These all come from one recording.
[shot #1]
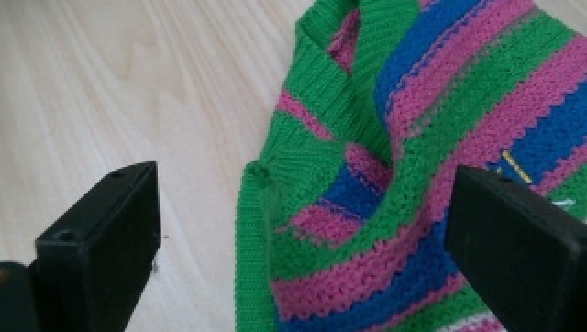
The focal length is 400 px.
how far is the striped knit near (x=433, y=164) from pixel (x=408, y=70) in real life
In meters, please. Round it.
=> Roughly 0.03 m in a straight line.
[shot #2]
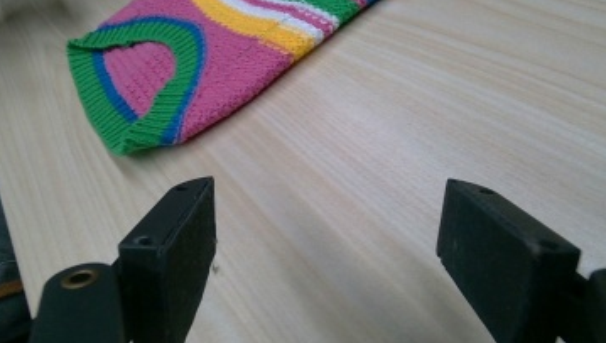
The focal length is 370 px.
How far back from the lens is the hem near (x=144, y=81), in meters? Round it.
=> Maybe 0.22 m.
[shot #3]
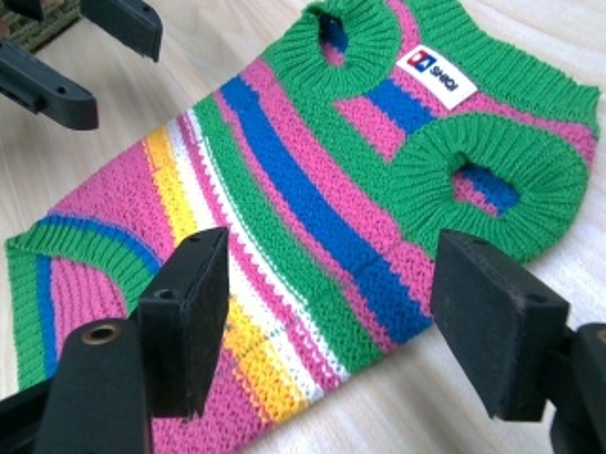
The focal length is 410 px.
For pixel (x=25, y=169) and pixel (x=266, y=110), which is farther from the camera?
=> Pixel (x=25, y=169), by depth.
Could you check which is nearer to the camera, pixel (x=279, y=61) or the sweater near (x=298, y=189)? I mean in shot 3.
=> That's the sweater near (x=298, y=189).
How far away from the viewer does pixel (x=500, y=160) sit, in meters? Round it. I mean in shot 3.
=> It's about 0.15 m away.
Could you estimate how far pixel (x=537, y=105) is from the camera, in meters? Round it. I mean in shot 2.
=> Its depth is about 0.14 m.
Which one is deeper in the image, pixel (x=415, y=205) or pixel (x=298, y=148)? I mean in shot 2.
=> I think pixel (x=298, y=148).
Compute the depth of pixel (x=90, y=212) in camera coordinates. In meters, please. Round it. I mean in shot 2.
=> About 0.18 m.
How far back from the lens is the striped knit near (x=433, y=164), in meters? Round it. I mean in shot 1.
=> 0.12 m or so.
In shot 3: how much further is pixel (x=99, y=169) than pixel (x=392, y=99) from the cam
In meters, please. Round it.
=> Close to 0.06 m.
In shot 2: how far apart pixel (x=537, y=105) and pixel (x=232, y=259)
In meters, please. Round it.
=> 0.13 m
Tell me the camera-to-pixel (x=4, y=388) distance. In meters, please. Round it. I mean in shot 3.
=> Estimated at 0.19 m.
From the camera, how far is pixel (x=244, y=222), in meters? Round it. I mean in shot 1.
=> Maybe 0.17 m.
